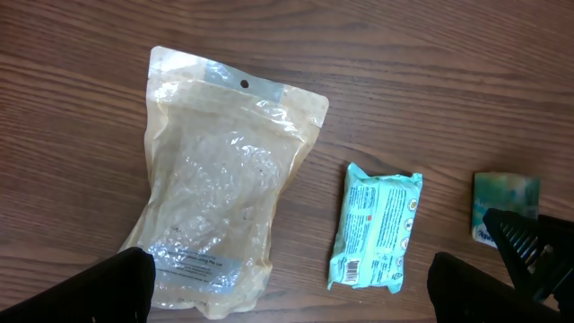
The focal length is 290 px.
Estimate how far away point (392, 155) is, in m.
0.303
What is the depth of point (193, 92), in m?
0.248
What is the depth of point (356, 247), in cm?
28.3
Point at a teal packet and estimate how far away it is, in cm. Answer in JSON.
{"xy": [381, 196], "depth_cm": 27.5}
